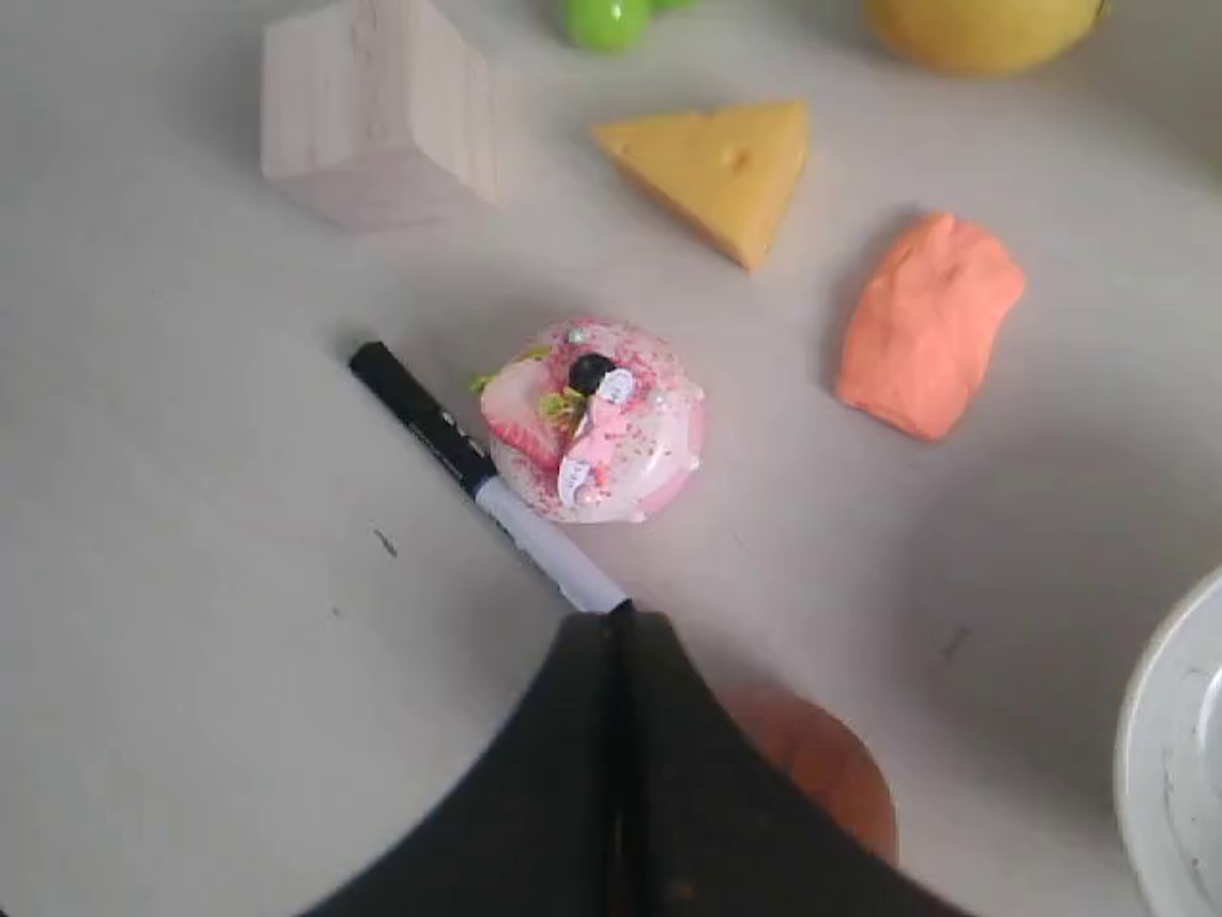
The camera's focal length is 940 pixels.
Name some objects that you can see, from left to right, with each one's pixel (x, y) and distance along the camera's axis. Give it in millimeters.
- wooden block: [377, 113], 329 mm
- black and white marker: [579, 579], 316 mm
- pink toy donut: [596, 421], 287 mm
- yellow cheese wedge: [734, 172], 309 mm
- orange clay lump: [923, 331], 296 mm
- white plate: [1169, 747], 242 mm

